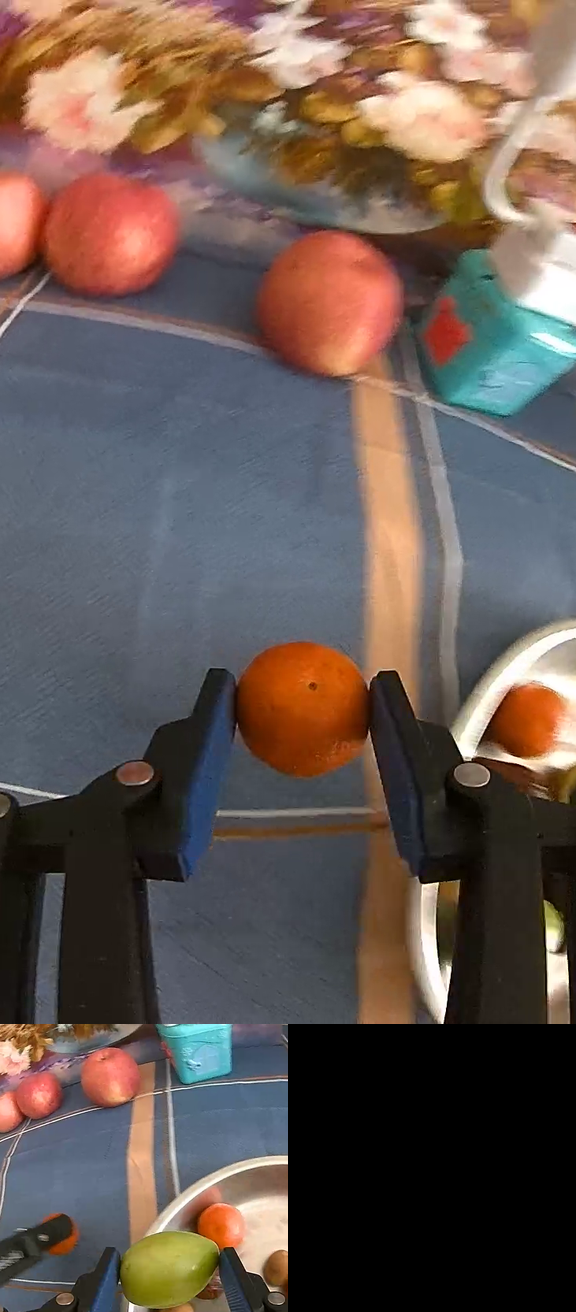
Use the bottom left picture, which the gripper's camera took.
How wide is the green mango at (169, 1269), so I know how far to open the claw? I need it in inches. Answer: 1.8 in
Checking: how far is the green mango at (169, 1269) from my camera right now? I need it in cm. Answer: 10.4 cm
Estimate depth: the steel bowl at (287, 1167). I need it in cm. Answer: 17.6 cm
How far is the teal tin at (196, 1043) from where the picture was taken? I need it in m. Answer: 0.235 m
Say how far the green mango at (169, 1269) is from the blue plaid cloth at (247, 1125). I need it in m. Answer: 0.181 m
